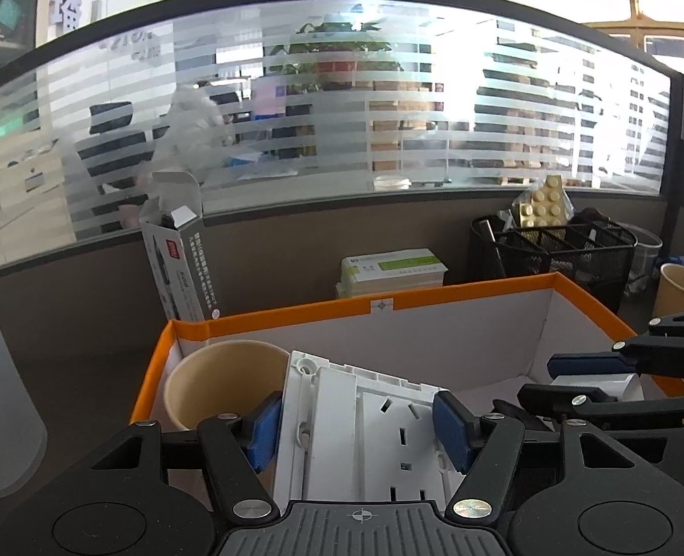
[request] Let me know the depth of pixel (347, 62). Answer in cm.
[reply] 30.2 cm.
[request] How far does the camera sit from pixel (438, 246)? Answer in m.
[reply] 0.389 m.
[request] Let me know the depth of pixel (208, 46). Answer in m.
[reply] 0.272 m.
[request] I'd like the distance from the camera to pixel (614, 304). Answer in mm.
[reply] 350 mm.
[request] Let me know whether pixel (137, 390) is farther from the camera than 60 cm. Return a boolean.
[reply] False
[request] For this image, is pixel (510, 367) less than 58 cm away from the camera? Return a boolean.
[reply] True
